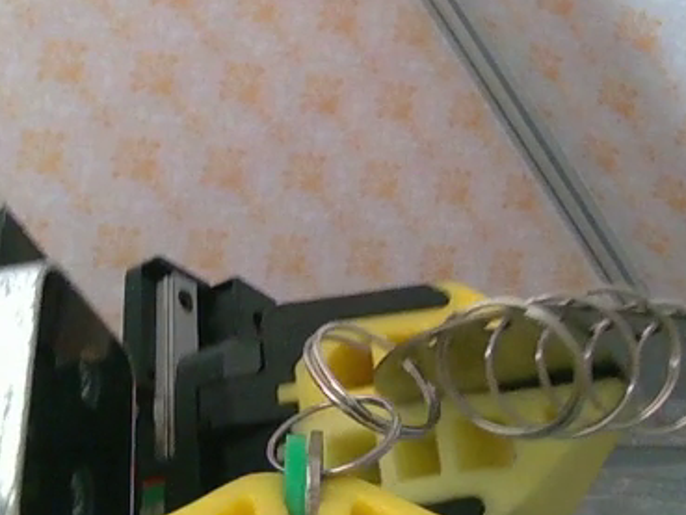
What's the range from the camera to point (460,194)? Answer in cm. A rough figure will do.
89 centimetres
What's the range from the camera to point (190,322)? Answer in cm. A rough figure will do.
17 centimetres
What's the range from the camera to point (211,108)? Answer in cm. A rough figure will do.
78 centimetres
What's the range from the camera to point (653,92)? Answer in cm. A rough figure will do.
72 centimetres
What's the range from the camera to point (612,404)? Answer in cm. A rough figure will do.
13 centimetres
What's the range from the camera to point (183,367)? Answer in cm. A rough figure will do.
15 centimetres
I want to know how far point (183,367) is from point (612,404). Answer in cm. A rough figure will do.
8 centimetres
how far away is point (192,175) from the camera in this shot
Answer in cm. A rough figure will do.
78 centimetres
